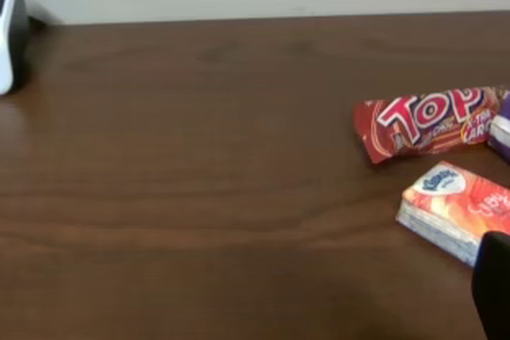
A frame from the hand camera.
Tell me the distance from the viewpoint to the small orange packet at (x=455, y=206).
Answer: Roughly 11.7 inches
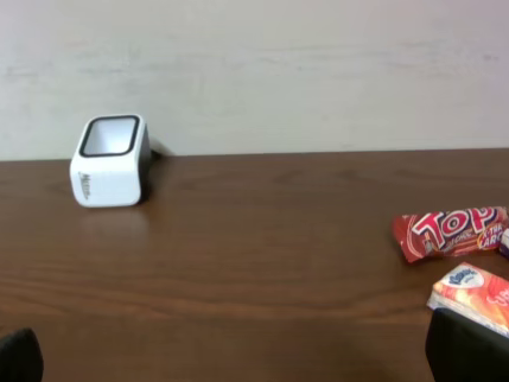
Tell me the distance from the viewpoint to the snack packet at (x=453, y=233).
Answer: Roughly 13.7 inches
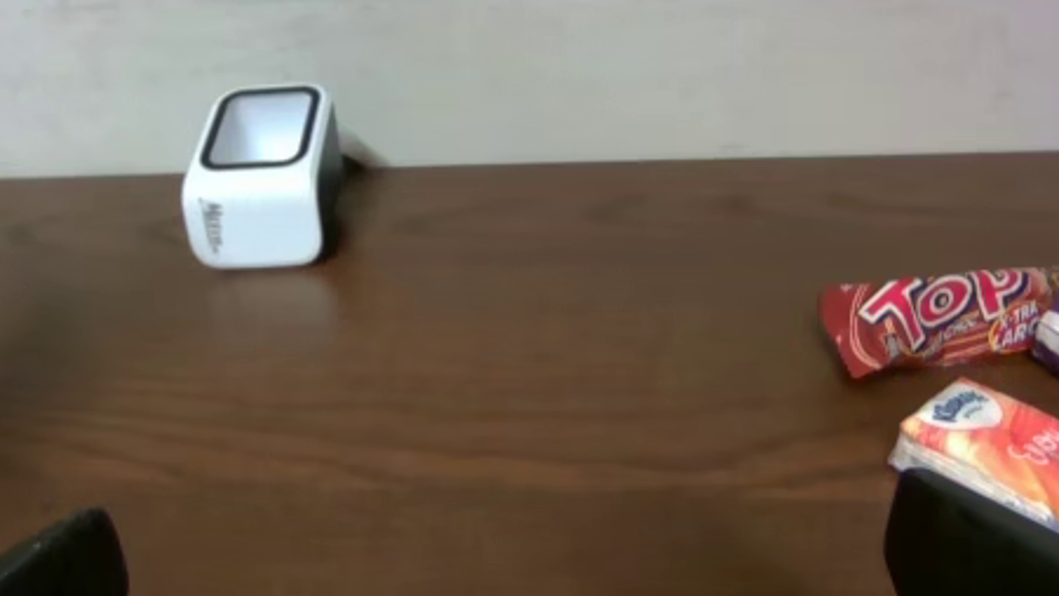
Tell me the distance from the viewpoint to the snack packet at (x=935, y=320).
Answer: Roughly 13.7 inches
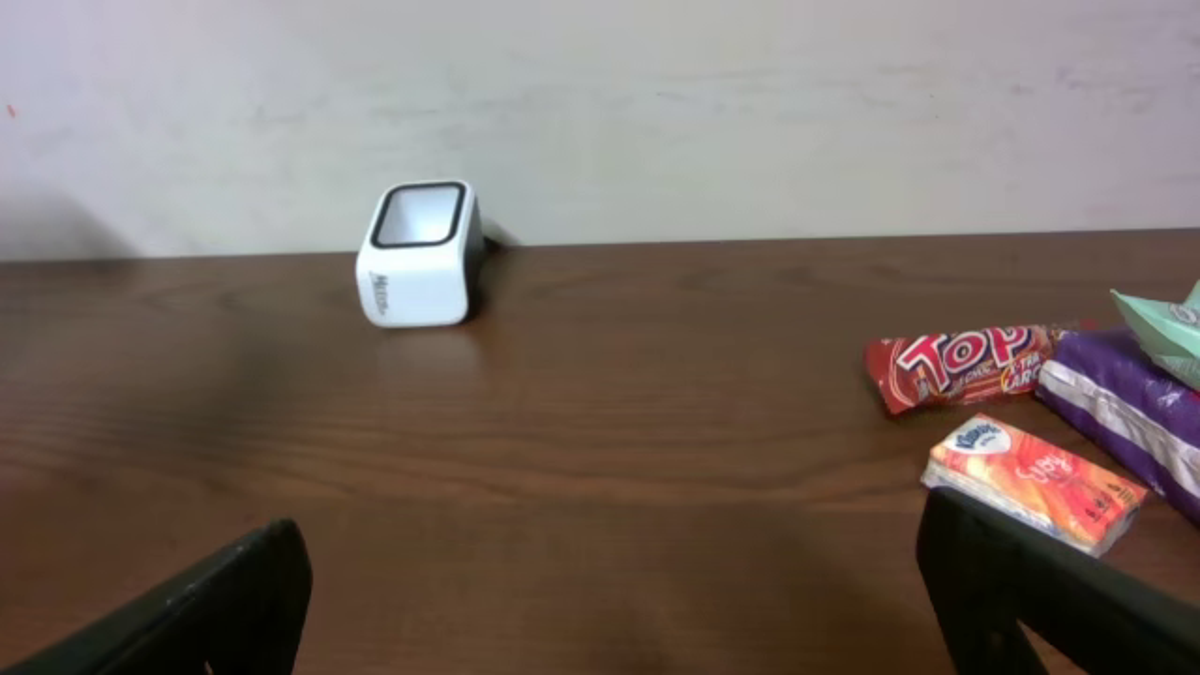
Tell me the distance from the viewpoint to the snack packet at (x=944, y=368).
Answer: Roughly 13.6 inches
